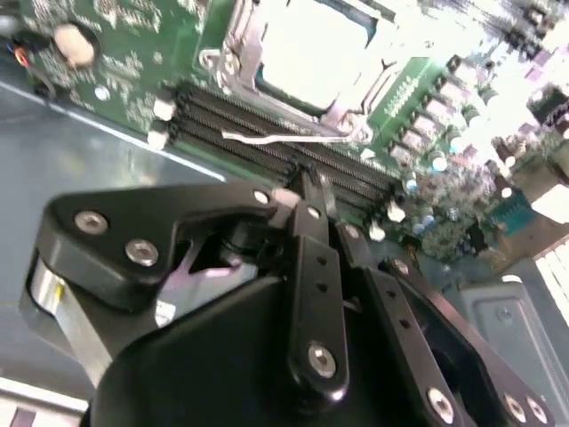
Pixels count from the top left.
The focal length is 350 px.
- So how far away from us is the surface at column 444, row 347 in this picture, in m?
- about 0.100m
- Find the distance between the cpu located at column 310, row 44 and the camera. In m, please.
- about 0.166m
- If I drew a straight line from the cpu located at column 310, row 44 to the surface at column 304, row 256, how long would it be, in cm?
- about 11.7cm
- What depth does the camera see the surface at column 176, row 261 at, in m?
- about 0.096m
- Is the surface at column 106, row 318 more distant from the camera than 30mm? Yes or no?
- yes
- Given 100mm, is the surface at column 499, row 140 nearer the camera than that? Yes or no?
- no
